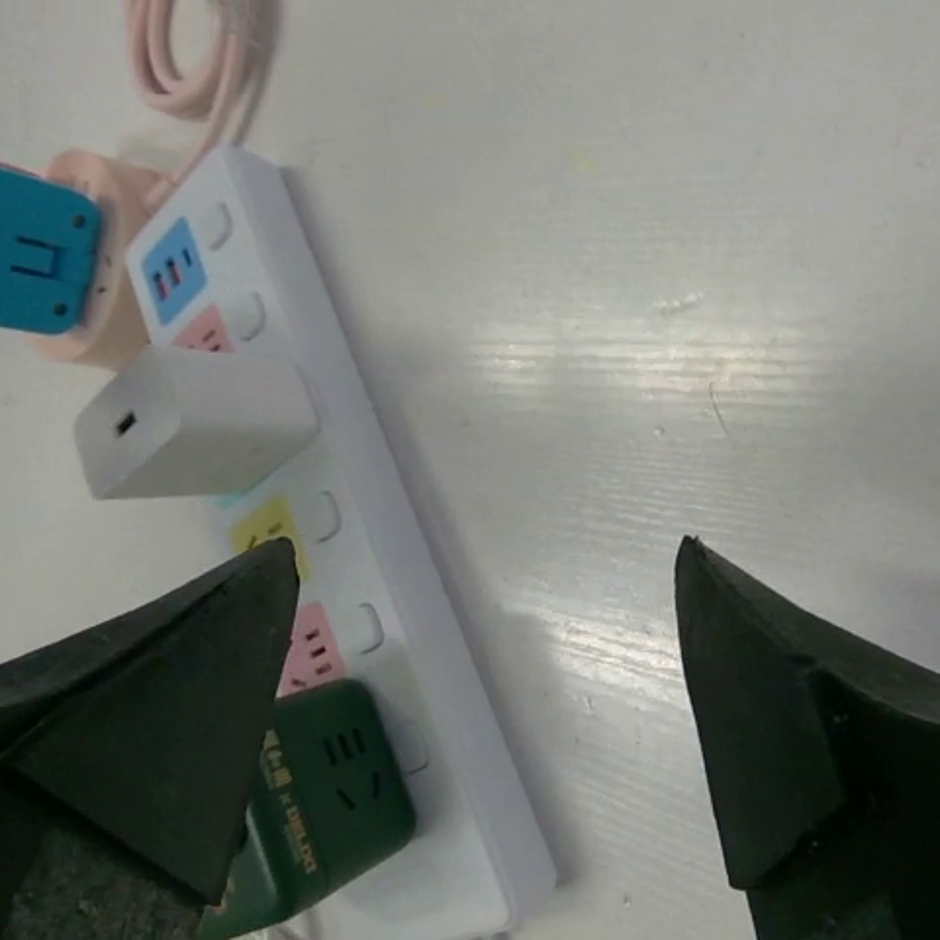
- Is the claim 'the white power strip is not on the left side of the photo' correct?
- No.
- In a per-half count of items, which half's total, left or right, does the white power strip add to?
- Left.
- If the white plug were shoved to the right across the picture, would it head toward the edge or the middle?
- The middle.
